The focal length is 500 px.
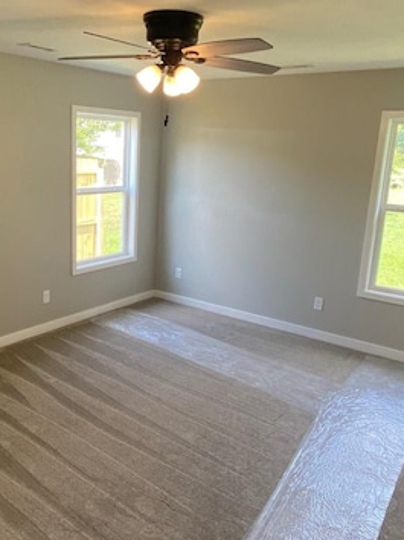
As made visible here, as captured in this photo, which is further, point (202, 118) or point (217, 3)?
point (202, 118)

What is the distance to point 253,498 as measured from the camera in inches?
104

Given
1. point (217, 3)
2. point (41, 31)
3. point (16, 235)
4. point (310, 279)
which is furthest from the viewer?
point (310, 279)

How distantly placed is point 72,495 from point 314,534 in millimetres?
1185

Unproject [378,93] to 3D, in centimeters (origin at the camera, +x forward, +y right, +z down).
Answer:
(429, 138, -143)

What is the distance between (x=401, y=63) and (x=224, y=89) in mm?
1596

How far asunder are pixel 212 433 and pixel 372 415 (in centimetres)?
115

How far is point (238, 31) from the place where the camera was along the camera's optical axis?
9.60ft

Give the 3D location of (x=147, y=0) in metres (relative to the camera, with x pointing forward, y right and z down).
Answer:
(2.28, -0.27, -1.23)

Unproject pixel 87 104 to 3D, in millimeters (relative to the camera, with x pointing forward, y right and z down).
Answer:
(4484, -1069, -1505)

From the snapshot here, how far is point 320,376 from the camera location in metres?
4.13

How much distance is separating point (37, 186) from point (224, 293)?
2224 millimetres

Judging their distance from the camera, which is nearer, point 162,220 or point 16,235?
point 16,235

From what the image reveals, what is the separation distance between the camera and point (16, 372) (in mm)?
3695

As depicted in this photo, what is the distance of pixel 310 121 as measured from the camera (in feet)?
15.1

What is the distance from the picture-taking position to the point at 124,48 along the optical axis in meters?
3.54

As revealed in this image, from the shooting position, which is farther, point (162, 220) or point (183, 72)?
point (162, 220)

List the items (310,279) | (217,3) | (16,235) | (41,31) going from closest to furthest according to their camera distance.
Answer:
(217,3), (41,31), (16,235), (310,279)

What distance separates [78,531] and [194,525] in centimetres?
55

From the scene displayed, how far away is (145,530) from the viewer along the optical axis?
2.34 metres

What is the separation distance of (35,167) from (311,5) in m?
2.60

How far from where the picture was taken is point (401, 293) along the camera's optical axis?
4.52 metres

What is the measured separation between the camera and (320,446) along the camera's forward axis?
317cm
